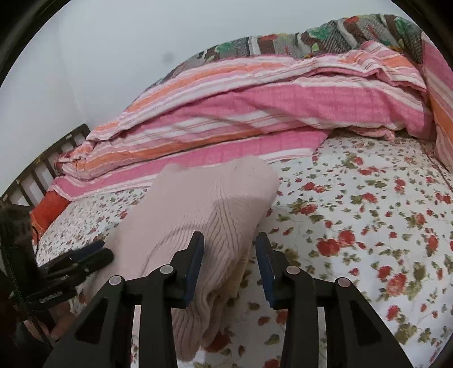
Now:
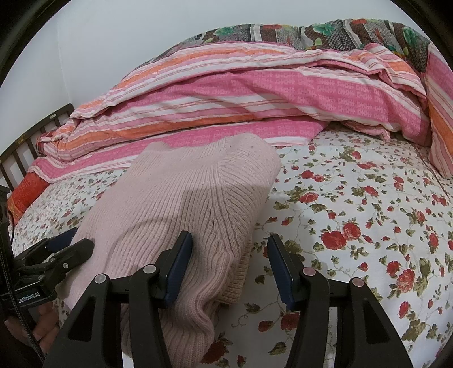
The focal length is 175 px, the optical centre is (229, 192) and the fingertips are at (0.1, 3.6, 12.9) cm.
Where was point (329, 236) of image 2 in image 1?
[324, 244]
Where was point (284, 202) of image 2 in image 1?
[285, 214]
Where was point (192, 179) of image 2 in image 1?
[204, 195]
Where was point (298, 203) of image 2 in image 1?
[299, 214]
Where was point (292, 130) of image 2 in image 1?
[296, 142]
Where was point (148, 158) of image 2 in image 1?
[166, 180]
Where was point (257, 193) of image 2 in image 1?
[257, 205]
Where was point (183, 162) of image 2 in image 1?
[196, 181]
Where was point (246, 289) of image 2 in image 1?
[248, 289]
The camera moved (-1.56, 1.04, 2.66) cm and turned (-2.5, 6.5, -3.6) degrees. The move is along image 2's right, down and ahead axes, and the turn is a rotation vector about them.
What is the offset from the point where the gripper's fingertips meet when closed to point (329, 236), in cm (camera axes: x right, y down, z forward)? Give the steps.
Match in image 1: (324, 244)
Lens distortion: large, but it has little effect on this depth
Without the rotation = (324, 244) rotated by (2.5, -6.5, 3.6) degrees = (296, 238)
Disparity in x = 296 − 329 = -33 px
Pixels from centre = 296 − 229 = 67 px
Depth = (focal length × move right − pixels from centre × move ahead) ÷ disparity = (175 × (-1.56) − 67 × 2.66) ÷ (-33) = (-273 − 178.22) ÷ (-33) = -451.22 ÷ (-33) = 13.7 cm
Right of the camera ≈ 9.1 cm
Down from the camera ≈ 4.0 cm
From the fingertips = (right, down, depth) − fingertips = (9.1, 4.0, 13.7) − (0.1, 3.6, 12.9) = (9.0, 0.4, 0.8) cm
If I closed now, would that point be between the fingertips? no
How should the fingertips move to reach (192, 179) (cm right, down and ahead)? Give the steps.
Match in image 1: (204, 195)
Lens distortion: too large to triangulate
Depth by eye ≈ 15.5 cm
Right of the camera = (x − centre x) × depth ÷ focal length = (192 − 229) × 15.5 ÷ 175 = -3.3 cm
Down from the camera = (y − centre y) × depth ÷ focal length = (179 − 192) × 15.5 ÷ 175 = -1.2 cm
From the fingertips = (right, down, depth) − fingertips = (-3.3, -1.2, 15.5) − (0.1, 3.6, 12.9) = (-3.4, -4.8, 2.6) cm
If I closed now, would that point be between the fingertips? no
